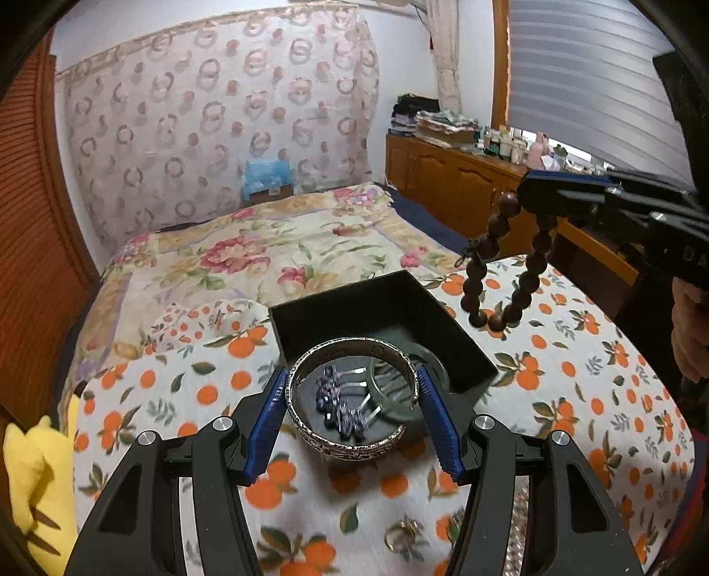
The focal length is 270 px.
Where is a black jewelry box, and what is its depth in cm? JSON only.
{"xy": [392, 309], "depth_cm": 25.6}
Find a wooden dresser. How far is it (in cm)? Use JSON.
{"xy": [459, 187], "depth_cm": 146.7}
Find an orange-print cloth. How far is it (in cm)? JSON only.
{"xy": [572, 375], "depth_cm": 21.4}
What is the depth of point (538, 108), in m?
1.10
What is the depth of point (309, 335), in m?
0.23
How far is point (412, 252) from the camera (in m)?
0.91
